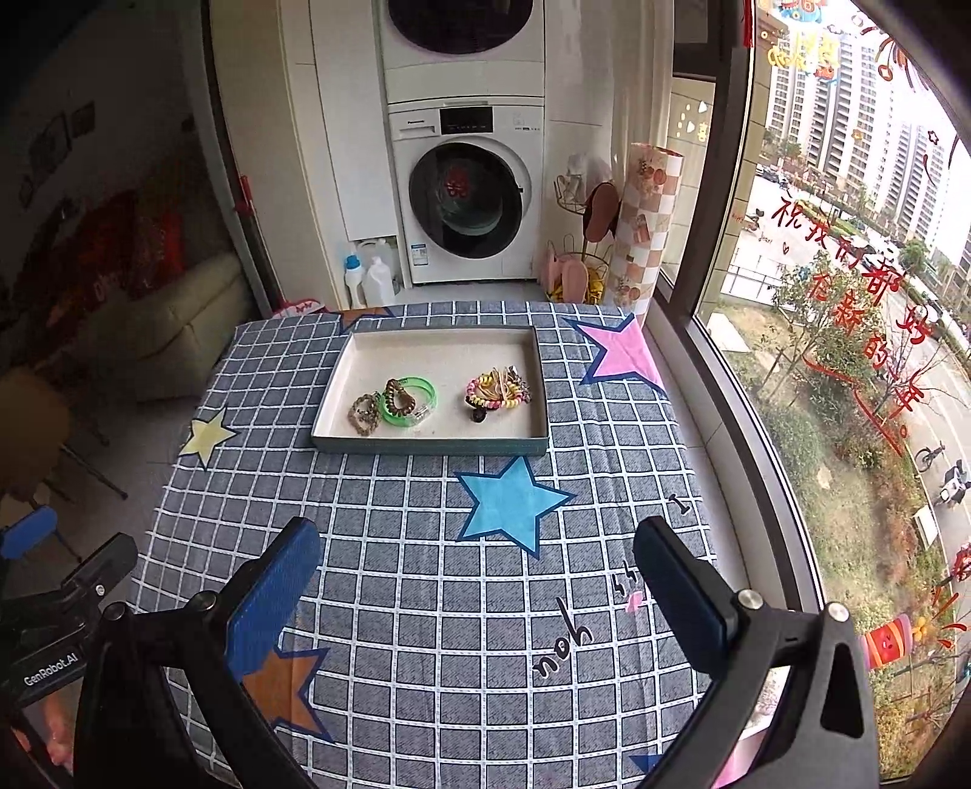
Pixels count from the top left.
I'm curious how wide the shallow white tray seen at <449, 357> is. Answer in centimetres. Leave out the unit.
30.3
